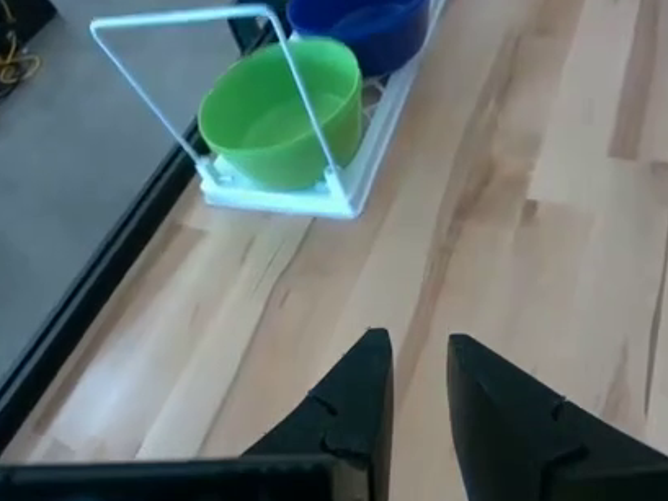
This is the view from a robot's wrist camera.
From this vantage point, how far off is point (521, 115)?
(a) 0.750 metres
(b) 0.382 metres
b
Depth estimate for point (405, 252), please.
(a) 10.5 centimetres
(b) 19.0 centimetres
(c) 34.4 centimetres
c
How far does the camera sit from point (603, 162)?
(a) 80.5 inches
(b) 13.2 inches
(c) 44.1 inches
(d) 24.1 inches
b
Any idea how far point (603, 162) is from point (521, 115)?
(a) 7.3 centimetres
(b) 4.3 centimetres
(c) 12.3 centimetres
a
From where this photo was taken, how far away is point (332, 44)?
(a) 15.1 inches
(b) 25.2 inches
a
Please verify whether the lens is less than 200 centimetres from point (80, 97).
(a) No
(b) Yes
a
